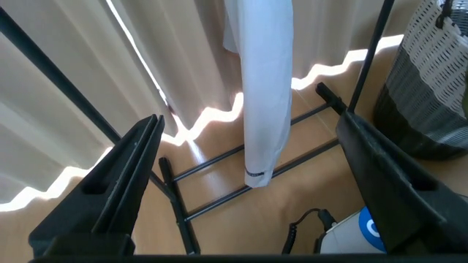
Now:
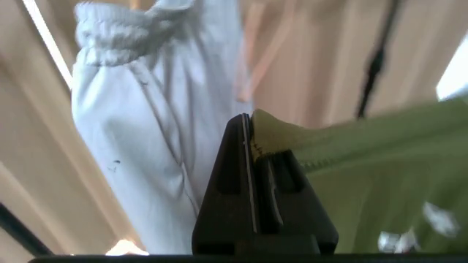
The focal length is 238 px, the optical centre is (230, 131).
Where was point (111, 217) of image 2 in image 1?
[137, 101]
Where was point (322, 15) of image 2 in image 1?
out of view
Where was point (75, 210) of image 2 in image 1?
[99, 91]
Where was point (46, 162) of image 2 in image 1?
[53, 27]
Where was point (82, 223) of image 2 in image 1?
[110, 108]
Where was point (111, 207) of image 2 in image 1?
[135, 89]
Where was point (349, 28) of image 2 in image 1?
out of view
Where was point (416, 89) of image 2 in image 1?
out of view
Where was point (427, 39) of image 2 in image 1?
out of view
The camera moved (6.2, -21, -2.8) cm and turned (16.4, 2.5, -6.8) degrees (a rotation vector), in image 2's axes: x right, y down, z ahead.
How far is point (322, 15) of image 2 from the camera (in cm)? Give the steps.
Match in image 1: out of view, so can't triangulate
Depth ≈ 62.5 cm
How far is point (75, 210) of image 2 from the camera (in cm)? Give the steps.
Match in image 1: (99, 91)
Lens distortion: small
With the camera's turn undone = (99, 91) rotated by (-16.4, -2.5, 6.8) degrees = (89, 143)
Shift in y = 143 - 210 = -67 px
Pixels from centre = 143 - 131 = 12 px
Depth = (focal length * move down - pixels from centre * move ahead) / shift = (238 * (-21) - 12 * (-2.8)) / (-67) = (-4998 - (-33.6)) / (-67) = -4964.4 / (-67) = 74.1 cm
